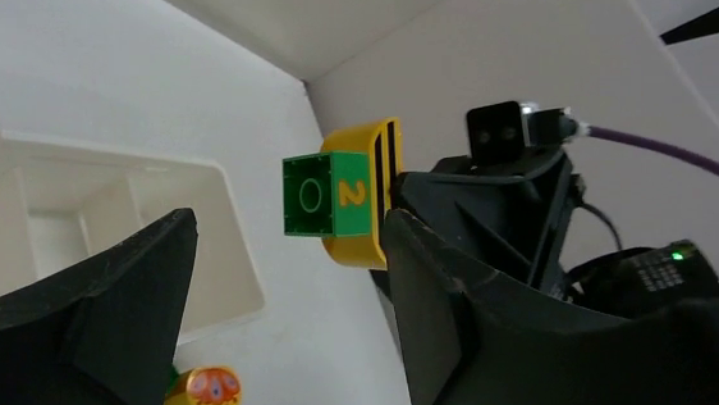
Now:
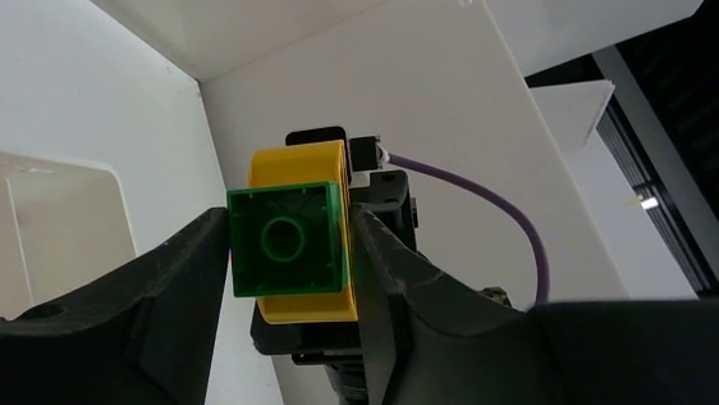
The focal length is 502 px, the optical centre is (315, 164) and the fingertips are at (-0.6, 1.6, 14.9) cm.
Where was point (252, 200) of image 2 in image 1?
[295, 166]
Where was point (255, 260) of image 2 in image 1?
[295, 210]
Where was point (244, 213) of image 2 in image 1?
[292, 175]
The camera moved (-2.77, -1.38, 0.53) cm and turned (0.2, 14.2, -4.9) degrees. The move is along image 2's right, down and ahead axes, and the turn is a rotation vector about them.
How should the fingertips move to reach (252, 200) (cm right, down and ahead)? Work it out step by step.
In image 1: (295, 166)
Lens distortion: small
With the camera's turn undone = (295, 166) rotated by (-0.2, -14.2, 4.9) degrees = (166, 161)
Disparity in x = 166 - 252 = -86 px
Pixels from centre = 166 - 315 = -149 px
Depth = (focal length * move right - pixels from centre * move ahead) / disparity = (502 * (-2.77) - (-149) * 0.53) / (-86) = (-1390.54 - (-78.97)) / (-86) = -1311.57 / (-86) = 15.3 cm
Right of the camera = (x - centre x) * depth / focal length = (252 - 315) * 15.3 / 502 = -1.9 cm
Down from the camera = (y - centre y) * depth / focal length = (200 - 164) * 15.3 / 502 = 1.1 cm
Offset = (right, down, depth) - fingertips = (-1.9, 1.1, 15.3) - (-0.6, 1.6, 14.9) = (-1.3, -0.5, 0.4) cm
Between the fingers? maybe
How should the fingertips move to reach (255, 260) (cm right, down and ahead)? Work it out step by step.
In image 1: (295, 210)
Lens distortion: small
With the camera's turn undone = (295, 210) rotated by (-0.2, -14.2, 4.9) degrees = (162, 206)
Disparity in x = 162 - 255 = -93 px
Pixels from centre = 162 - 315 = -153 px
Depth = (focal length * move right - pixels from centre * move ahead) / disparity = (502 * (-2.77) - (-153) * 0.53) / (-93) = (-1390.54 - (-81.09)) / (-93) = -1309.45 / (-93) = 14.1 cm
Right of the camera = (x - centre x) * depth / focal length = (255 - 315) * 14.1 / 502 = -1.7 cm
Down from the camera = (y - centre y) * depth / focal length = (260 - 164) * 14.1 / 502 = 2.7 cm
Offset = (right, down, depth) - fingertips = (-1.7, 2.7, 14.1) - (-0.6, 1.6, 14.9) = (-1.1, 1.1, -0.8) cm
Between the fingers? yes
